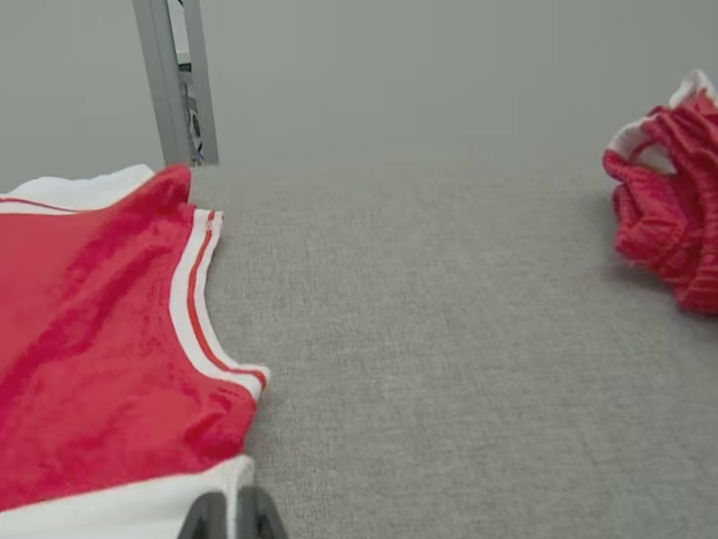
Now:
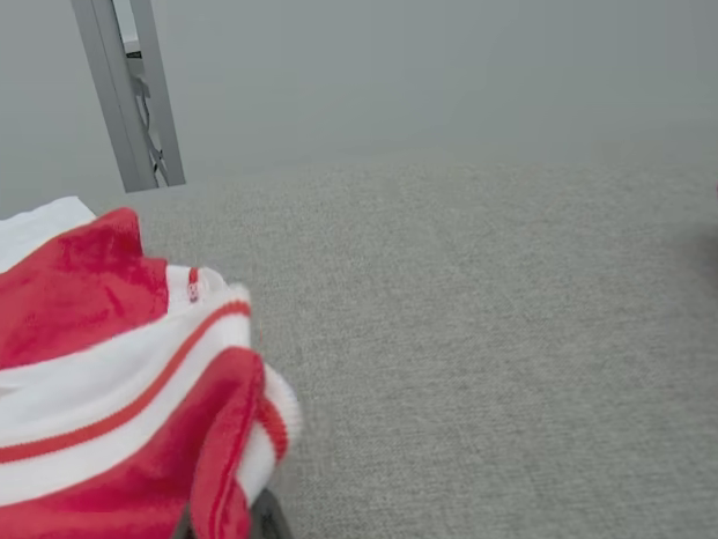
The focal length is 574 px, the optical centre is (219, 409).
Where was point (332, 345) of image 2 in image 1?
[329, 250]
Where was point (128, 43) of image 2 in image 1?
[180, 54]
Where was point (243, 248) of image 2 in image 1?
[271, 197]
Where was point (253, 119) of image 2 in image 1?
[281, 122]
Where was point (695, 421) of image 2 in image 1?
[556, 292]
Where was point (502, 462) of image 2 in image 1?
[429, 307]
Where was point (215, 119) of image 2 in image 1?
[249, 120]
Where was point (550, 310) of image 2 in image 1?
[480, 235]
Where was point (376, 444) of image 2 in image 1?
[352, 298]
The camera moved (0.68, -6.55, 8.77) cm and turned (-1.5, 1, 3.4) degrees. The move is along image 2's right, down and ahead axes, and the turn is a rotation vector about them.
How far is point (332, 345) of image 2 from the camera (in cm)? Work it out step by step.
In image 1: (329, 250)
Lens distortion: small
Corrected for the turn = (329, 250) rotated by (1.5, -1, -3.4) degrees = (309, 228)
Shift in y = 228 − 345 = -117 px
Pixels from centre = 228 − 409 = -181 px
Depth = (focal length × move down − pixels from centre × move ahead) / shift = (574 × (-6.55) − (-181) × 8.77) / (-117) = (-3759.7 − (-1587.37)) / (-117) = -2172.33 / (-117) = 18.6 cm
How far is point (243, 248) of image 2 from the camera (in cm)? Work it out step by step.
In image 1: (271, 197)
Lens distortion: small
Corrected for the turn = (271, 197) rotated by (1.5, -1, -3.4) degrees = (248, 178)
Shift in y = 178 − 248 = -70 px
Pixels from centre = 178 − 409 = -231 px
Depth = (focal length × move down − pixels from centre × move ahead) / shift = (574 × (-6.55) − (-231) × 8.77) / (-70) = (-3759.7 − (-2025.87)) / (-70) = -1733.83 / (-70) = 24.8 cm
